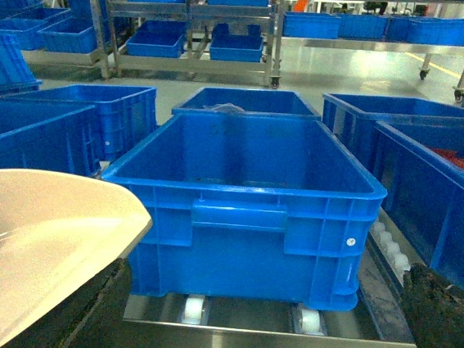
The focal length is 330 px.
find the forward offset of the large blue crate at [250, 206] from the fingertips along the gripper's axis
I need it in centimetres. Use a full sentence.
Along where the gripper points, the separation between its tips and the large blue crate at [250, 206] is 21.7 centimetres.
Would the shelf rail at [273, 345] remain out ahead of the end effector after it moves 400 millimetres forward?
No
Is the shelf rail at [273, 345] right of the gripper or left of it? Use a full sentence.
From the hand's current position, the shelf rail at [273, 345] is to the right.
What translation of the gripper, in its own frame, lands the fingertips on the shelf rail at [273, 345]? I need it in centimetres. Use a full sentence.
In the gripper's own frame, the offset from the fingertips to the shelf rail at [273, 345] is 3.5 centimetres to the right, 25.7 centimetres down and 14.6 centimetres forward.
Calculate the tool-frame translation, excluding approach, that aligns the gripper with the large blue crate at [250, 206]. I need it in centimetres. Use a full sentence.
Aligning the claw with the large blue crate at [250, 206] in the end effector's frame takes 0.7 centimetres to the right and 12.3 centimetres down.
